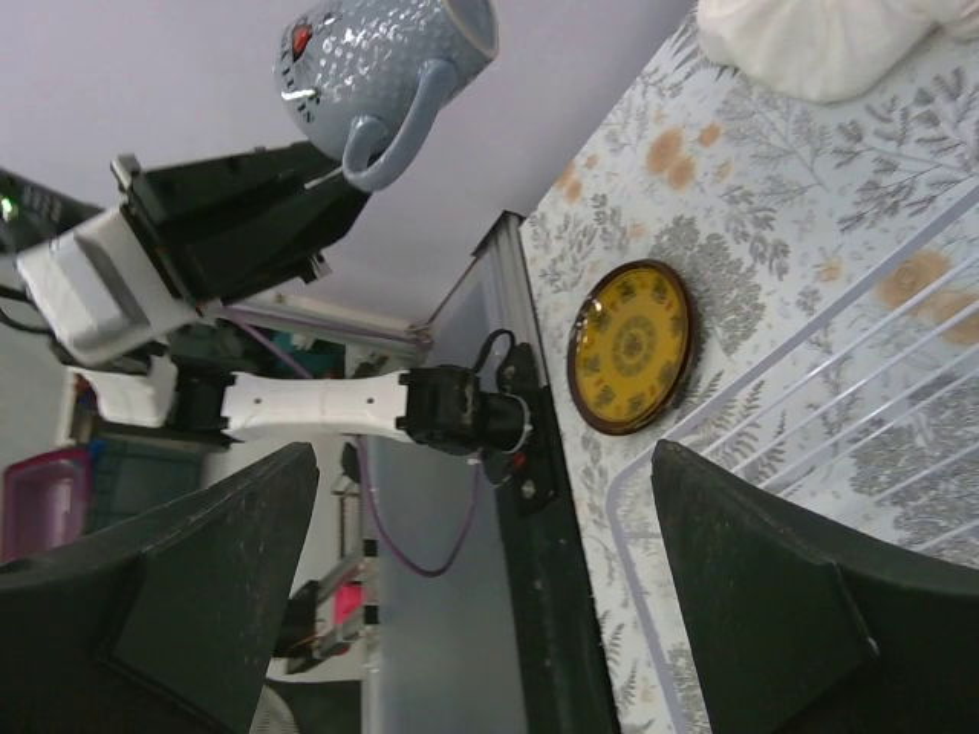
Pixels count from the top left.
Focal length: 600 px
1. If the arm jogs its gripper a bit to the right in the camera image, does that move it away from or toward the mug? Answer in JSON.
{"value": "away from"}
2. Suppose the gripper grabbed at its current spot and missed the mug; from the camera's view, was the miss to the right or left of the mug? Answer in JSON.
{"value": "right"}
